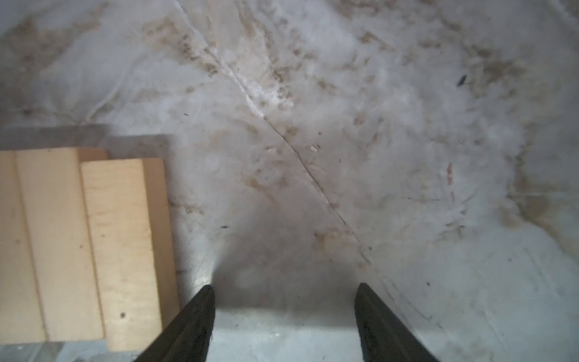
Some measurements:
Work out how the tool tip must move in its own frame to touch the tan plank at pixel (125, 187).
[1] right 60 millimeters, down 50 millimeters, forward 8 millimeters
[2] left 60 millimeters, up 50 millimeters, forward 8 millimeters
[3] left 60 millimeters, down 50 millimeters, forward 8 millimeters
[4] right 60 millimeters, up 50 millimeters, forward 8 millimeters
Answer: [2]
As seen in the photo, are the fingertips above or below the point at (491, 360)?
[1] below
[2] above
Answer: [2]
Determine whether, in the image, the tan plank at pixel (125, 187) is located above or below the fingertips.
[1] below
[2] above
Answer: [2]
